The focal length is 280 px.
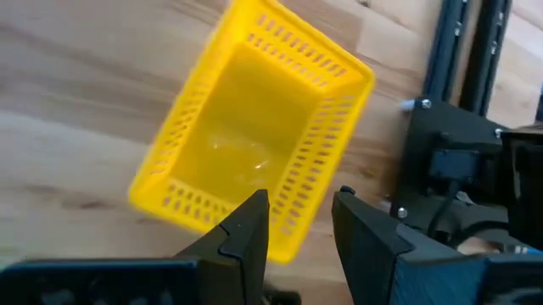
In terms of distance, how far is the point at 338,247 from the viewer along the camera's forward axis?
0.316 feet

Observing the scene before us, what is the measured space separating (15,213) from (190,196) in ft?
0.38

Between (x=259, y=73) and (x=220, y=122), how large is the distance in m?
0.05

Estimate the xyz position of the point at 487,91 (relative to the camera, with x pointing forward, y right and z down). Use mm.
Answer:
(304, 236, -70)

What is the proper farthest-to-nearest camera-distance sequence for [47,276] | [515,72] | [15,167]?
[515,72]
[15,167]
[47,276]

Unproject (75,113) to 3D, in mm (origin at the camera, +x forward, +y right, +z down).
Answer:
(196, -144, -29)

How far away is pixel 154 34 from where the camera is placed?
21.0 cm

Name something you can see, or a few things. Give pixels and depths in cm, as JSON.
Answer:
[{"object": "lone yellow basket", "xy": [254, 161], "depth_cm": 23.7}]

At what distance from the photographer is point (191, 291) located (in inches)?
1.39

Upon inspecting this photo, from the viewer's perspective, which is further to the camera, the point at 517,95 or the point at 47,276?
the point at 517,95

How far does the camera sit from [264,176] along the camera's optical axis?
24.1cm

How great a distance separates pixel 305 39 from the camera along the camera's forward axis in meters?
0.20

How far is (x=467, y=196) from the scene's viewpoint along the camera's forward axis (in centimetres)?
23.5

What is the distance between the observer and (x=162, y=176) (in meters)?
0.20

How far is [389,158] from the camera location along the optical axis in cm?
28.1

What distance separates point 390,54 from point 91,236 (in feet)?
1.02

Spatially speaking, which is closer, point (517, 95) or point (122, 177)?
point (122, 177)

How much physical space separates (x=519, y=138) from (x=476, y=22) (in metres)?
0.19
